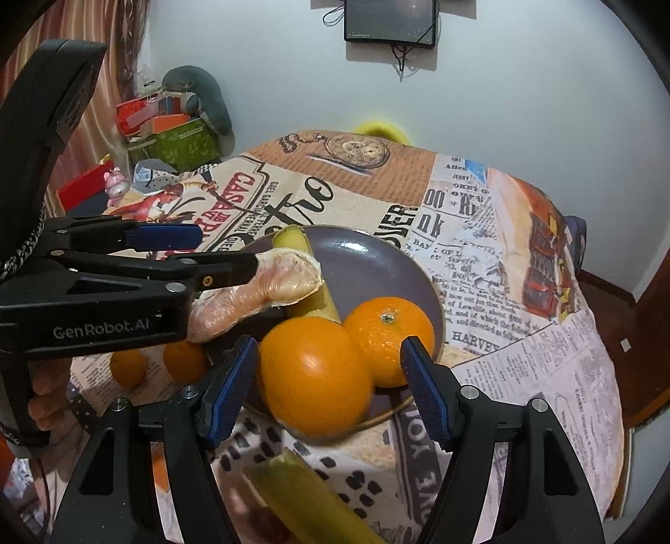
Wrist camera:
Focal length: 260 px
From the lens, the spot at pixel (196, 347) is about 161 mm away.
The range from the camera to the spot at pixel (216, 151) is 1398 mm.
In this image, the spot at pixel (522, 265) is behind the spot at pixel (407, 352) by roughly 154 mm.
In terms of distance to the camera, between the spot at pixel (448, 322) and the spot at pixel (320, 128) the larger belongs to the spot at pixel (320, 128).
